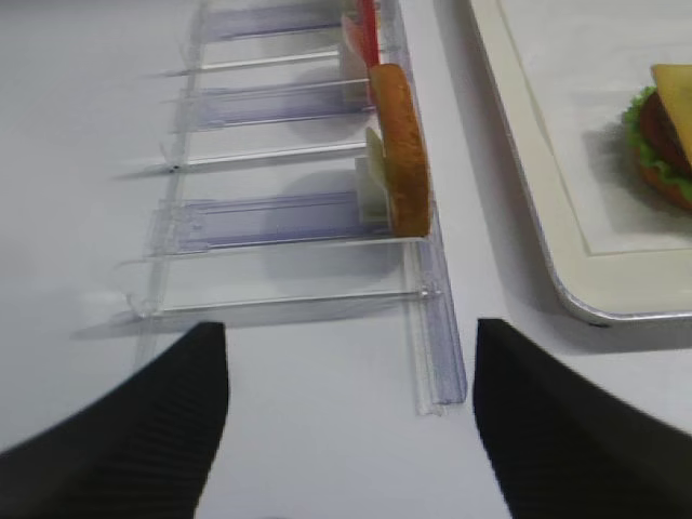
What is the two-direction offset between the gripper axis and the cheese at column 674, row 78? In inches, please. Answer in JSON. Positive means right and up. Answer: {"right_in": 7.8, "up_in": 1.6}
From this vantage point, how far off is the cheese at column 674, row 78? In inches, please. Answer in JSON. Answer: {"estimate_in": 12.7}
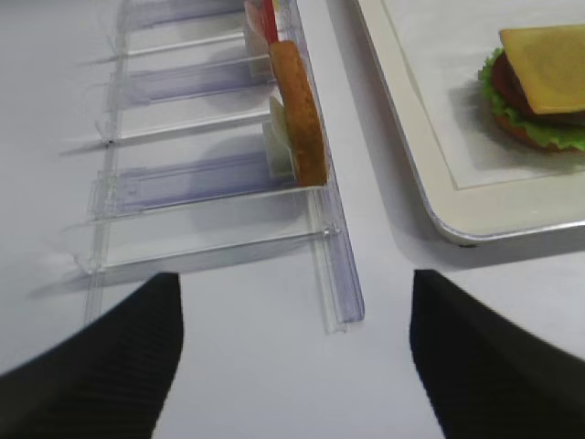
What is the two-direction offset between the gripper axis and the cheese at column 545, row 55? In inches, please. Answer in JSON. Use signs: + is right and up. Answer: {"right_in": 7.2, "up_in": 1.9}
From this vantage point, how far off is the cheese at column 545, row 55? In inches, please. Answer in JSON. Answer: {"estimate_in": 12.8}
